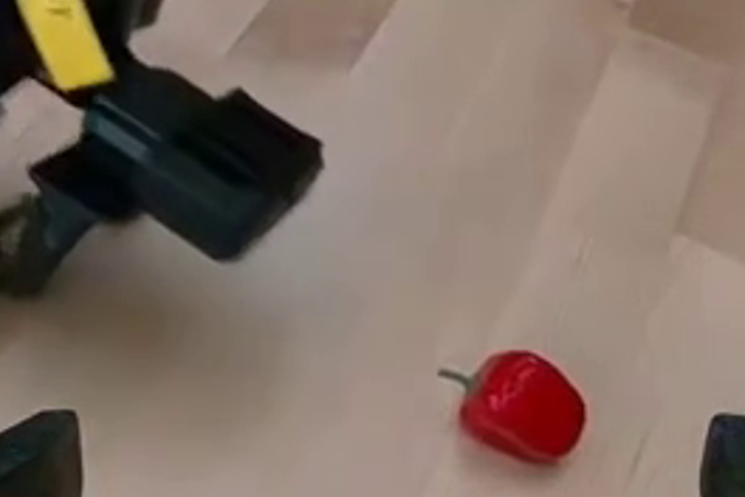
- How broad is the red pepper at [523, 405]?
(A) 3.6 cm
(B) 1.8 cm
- (A) 3.6 cm
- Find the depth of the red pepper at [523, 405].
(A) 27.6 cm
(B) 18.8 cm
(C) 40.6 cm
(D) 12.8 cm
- (A) 27.6 cm
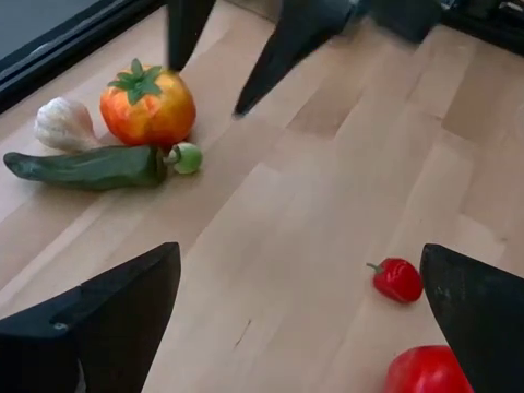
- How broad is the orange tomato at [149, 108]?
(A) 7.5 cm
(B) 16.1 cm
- (A) 7.5 cm
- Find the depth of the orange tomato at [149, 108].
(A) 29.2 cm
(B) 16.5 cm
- (A) 29.2 cm
